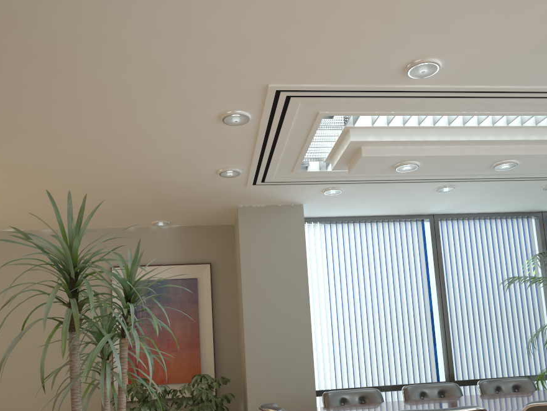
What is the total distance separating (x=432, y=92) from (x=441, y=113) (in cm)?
40

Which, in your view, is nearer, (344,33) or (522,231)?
(344,33)

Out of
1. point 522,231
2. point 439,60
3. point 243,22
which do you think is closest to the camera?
point 243,22

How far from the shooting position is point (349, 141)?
460cm

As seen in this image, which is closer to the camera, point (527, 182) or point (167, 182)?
point (167, 182)

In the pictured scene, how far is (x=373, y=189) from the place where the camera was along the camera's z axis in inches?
247

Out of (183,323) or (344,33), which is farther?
(183,323)

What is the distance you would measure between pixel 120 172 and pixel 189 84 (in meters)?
1.85

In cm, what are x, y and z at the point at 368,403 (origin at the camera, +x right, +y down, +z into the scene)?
(98, 201, 539)

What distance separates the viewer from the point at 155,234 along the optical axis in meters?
7.33

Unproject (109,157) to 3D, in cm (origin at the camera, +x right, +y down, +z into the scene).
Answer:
(-142, -41, 488)

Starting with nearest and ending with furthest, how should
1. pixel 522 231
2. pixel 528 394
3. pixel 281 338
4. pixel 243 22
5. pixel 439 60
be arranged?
pixel 243 22 → pixel 439 60 → pixel 528 394 → pixel 281 338 → pixel 522 231

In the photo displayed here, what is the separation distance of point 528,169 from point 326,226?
9.30 ft

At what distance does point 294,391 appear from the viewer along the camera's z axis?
608 centimetres

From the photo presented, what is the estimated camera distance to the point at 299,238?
6.58 meters

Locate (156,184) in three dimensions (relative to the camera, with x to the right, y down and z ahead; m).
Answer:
(-1.19, -0.20, 5.67)

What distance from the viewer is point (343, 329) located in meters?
7.11

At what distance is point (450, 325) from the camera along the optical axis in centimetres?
732

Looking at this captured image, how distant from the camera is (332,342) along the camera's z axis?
23.1 ft

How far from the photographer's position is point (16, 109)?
3.94 metres

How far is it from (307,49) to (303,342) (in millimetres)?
3781

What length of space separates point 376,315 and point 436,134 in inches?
128

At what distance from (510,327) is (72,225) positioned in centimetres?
659
